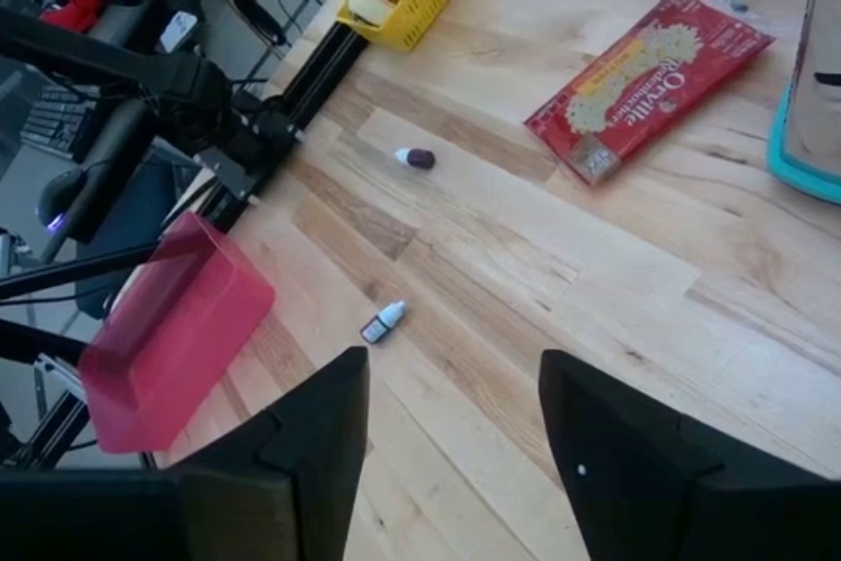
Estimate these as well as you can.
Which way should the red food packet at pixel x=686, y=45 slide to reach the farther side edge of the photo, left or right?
left
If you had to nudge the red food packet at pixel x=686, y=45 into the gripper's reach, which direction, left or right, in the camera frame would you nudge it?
left
